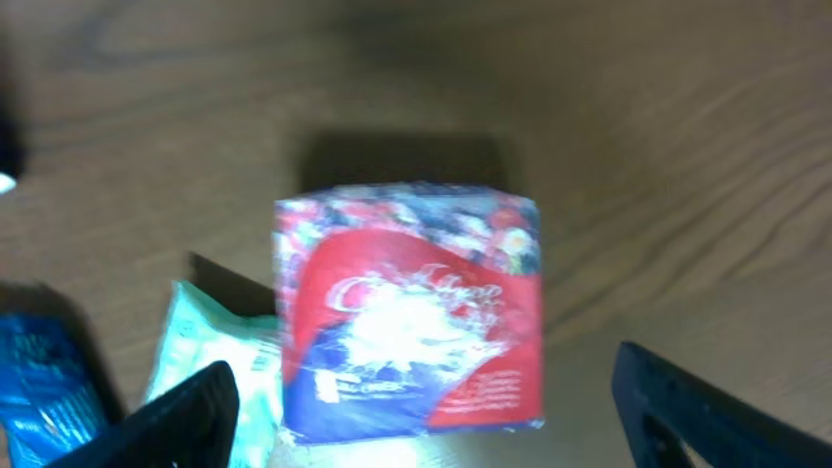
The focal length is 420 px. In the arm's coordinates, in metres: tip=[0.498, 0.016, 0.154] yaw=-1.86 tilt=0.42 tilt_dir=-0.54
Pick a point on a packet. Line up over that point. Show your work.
Packet: at (408, 259)
Where the gripper would land: (392, 315)
Gap right in the picture ≈ 0.007 m
Gap up in the picture ≈ 0.023 m
Picture right, in the arm's axes = (cos(yaw), sin(yaw)) = (cos(-1.86), sin(-1.86)) = (-0.285, -0.958)
Picture up, in the arm's axes = (-sin(yaw), cos(yaw)) = (0.958, -0.285)
Move = gap right · picture right + gap up · picture up = 0.007 · (-0.285, -0.958) + 0.023 · (0.958, -0.285) = (0.020, -0.013) m
Goal = tip + move = (0.498, 0.016) + (0.020, -0.013) = (0.518, 0.003) m
Distance to move = √(0.020² + (-0.013)²) = 0.024 m
Lined up before the move (within 0.02 m)? 0.024 ≥ 0.02, so no
